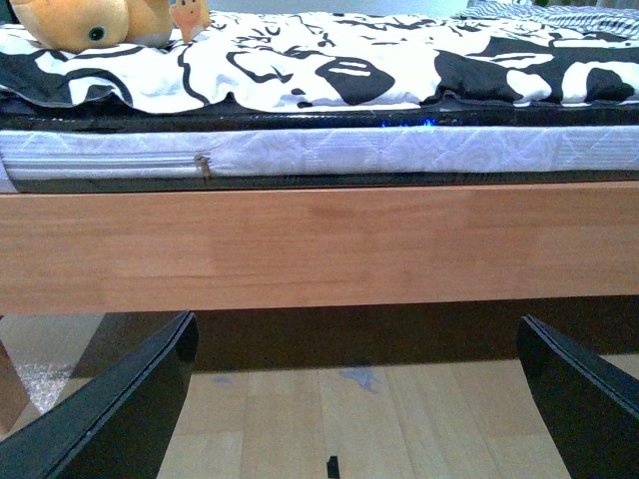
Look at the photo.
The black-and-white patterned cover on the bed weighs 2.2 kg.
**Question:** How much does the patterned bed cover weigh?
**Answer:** 2.2 kg

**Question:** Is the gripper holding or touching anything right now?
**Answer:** No, nothing.

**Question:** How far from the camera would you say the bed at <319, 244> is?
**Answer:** Around 484 mm.

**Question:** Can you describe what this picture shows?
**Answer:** A wooden-framed bed with a black-and-white patterned cover and orange plush toys on top stands on a pale wood floor, with two dark gripper fingers in the foreground.

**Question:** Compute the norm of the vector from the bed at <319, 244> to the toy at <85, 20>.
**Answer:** Straight line: 370 mm.

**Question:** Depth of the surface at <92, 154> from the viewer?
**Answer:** 407 mm from the camera.

